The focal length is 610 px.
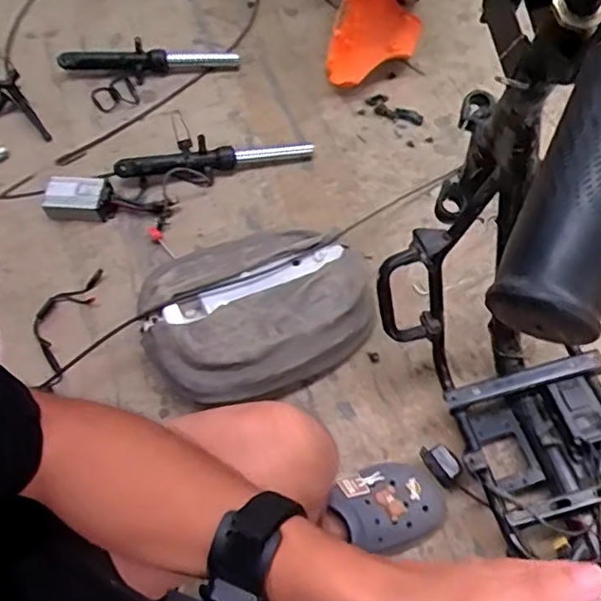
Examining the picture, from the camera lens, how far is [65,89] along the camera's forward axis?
1.115 m

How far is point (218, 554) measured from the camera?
0.340 meters

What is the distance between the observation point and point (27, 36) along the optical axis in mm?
1172

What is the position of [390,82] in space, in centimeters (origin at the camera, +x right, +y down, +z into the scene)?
(17.2, -41.5, 117.5)

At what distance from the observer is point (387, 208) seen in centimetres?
103.8

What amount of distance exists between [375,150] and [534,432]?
56.6 centimetres

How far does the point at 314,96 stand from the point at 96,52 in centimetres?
39.5

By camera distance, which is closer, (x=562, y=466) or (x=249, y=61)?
(x=562, y=466)

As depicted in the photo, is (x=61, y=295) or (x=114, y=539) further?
(x=61, y=295)

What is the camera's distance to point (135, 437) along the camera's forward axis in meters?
0.374

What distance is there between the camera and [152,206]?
1016mm

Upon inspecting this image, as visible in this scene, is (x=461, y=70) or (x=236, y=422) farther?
(x=461, y=70)

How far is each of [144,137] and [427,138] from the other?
50.7 cm

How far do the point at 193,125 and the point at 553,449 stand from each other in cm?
78.7

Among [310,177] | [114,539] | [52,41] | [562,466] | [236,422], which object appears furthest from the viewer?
[52,41]

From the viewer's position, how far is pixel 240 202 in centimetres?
103.8

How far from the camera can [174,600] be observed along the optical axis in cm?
34.4

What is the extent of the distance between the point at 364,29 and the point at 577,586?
3.839 feet

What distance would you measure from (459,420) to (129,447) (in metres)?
0.577

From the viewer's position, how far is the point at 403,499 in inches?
30.71

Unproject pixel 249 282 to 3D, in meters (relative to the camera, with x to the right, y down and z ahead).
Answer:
(-0.075, -0.026, 0.901)

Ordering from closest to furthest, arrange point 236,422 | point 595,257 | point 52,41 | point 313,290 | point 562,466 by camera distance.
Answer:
point 595,257, point 236,422, point 562,466, point 313,290, point 52,41

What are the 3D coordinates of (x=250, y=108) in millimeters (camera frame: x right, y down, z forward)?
(-91, -350, 1129)
